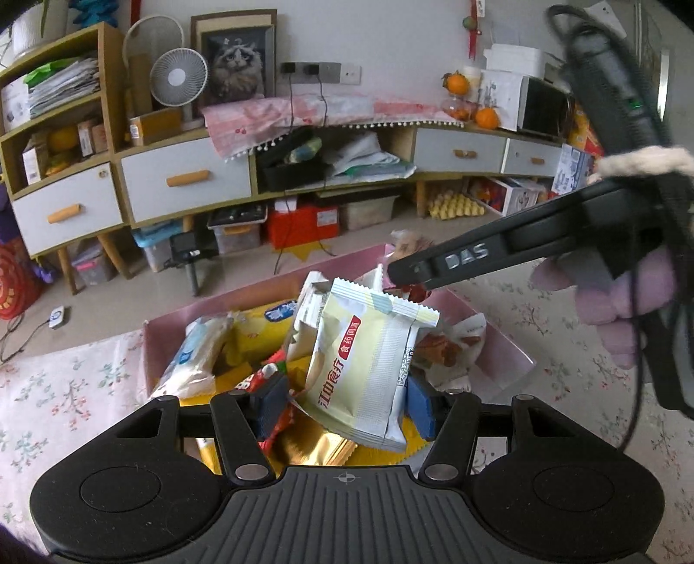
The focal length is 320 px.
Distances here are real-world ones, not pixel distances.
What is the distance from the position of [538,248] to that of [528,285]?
30.2 cm

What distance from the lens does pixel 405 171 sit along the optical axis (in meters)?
1.014

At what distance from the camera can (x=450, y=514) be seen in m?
0.045

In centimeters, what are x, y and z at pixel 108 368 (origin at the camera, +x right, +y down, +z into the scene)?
(-22.9, 6.6, 24.2)

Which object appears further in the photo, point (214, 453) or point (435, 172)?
point (435, 172)

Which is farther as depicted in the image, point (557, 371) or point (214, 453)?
point (557, 371)

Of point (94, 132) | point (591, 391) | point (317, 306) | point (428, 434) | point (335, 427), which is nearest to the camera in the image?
point (428, 434)

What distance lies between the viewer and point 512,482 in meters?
0.050

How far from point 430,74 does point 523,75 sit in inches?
15.69

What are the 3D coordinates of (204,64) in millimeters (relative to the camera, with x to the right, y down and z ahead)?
(-408, -666, 670)

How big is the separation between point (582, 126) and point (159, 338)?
6.233ft

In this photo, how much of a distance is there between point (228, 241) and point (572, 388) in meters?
0.980

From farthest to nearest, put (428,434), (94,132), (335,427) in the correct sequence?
(94,132) > (335,427) > (428,434)

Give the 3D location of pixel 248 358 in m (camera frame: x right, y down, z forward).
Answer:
(-0.076, 0.045, 0.237)

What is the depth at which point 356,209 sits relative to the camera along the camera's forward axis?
1.096 metres

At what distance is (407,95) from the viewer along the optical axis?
1.130 m

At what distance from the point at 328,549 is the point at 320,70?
1256mm

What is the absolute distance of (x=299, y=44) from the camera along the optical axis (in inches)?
34.17

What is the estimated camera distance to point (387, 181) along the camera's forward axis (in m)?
1.028

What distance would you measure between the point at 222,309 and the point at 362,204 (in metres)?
0.903

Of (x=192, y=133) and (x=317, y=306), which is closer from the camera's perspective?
(x=317, y=306)

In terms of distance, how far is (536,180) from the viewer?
53.76 inches

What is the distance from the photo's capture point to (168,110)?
66.3 cm
